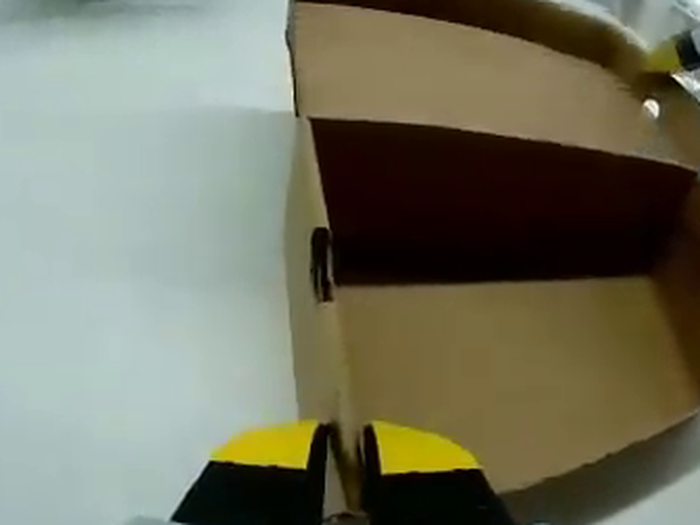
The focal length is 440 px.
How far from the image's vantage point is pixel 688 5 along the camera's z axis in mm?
3148

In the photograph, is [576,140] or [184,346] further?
[576,140]

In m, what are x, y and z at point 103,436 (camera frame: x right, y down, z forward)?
(-0.112, 0.082, 0.167)

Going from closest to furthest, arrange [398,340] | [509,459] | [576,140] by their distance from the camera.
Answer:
[509,459]
[398,340]
[576,140]

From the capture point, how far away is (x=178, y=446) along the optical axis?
0.572 feet

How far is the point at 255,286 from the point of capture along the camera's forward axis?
233 mm

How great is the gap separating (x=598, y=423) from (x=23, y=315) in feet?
1.039

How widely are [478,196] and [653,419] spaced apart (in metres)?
0.176

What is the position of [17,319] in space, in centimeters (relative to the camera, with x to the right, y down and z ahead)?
(-17.8, 3.6, 18.5)

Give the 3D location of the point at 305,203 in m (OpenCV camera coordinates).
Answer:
(-0.016, -0.022, 0.159)

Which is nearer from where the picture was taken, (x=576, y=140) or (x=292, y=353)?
(x=292, y=353)

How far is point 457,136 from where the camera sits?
0.623ft

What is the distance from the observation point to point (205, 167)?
0.909ft

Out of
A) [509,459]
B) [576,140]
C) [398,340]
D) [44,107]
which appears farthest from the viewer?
[44,107]

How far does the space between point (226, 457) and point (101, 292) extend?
16.0 cm

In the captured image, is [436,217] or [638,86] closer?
[436,217]

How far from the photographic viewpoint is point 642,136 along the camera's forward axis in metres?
0.263

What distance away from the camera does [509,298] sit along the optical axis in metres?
0.242

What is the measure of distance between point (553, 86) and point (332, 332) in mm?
252

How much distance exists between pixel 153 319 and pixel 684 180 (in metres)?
0.341

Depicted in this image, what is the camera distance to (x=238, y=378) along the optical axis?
0.659ft

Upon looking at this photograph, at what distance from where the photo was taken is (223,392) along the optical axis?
195 mm

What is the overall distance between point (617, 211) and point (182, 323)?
0.884 ft
